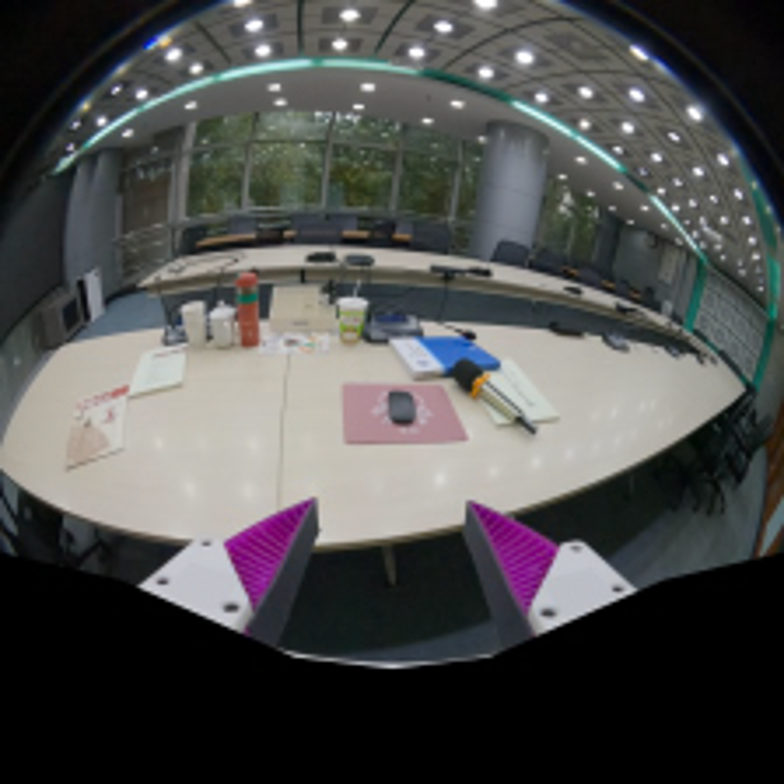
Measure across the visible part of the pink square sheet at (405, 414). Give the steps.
Physical size ≈ 25.6 cm
Edge pixels: (344, 414), (456, 414)
Size in the image = 456 - 344 = 112 px
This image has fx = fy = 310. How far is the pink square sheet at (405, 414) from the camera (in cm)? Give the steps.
Depth = focal length * physical size / size in the image = 310 * 25.6 / 112 = 70.9 cm
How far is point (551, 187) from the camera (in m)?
5.241
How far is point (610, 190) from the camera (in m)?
4.372
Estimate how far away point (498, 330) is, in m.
1.218
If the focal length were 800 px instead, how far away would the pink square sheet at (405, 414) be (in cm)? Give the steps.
Depth = focal length * physical size / size in the image = 800 * 25.6 / 112 = 182.9 cm
